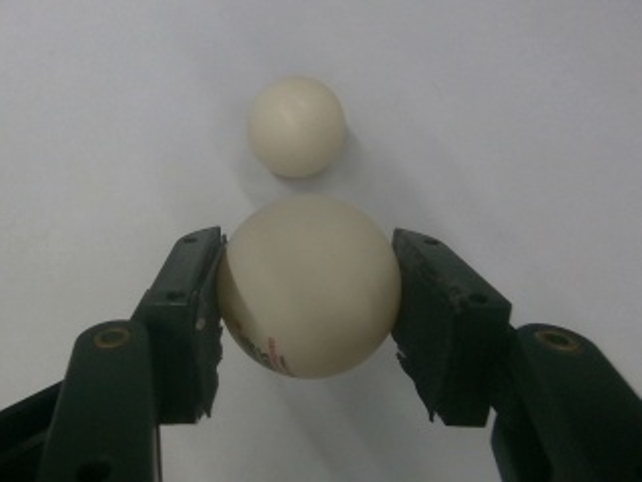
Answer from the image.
Sweeping a ruler's edge bottom-to-top across the picture, which object does it meet first, the cream ball at (309, 288) or the free ball at (297, 125)? Answer: the cream ball
Looking from the bottom of the picture upward, is the cream ball at (309, 288) seen earlier than the free ball at (297, 125)? Answer: yes
